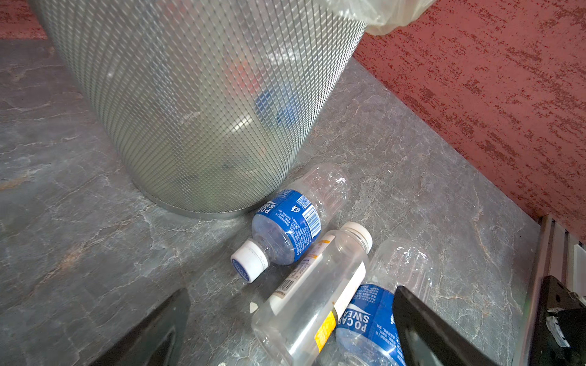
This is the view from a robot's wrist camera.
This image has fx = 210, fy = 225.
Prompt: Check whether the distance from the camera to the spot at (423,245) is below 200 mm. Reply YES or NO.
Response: NO

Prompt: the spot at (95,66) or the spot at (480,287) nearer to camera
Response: the spot at (95,66)

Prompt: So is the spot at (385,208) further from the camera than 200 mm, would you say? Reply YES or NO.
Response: YES

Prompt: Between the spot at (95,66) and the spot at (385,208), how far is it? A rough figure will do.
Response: 359 mm

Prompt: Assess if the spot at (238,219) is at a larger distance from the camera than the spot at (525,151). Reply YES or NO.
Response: NO

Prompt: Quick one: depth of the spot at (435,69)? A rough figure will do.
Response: 562 mm

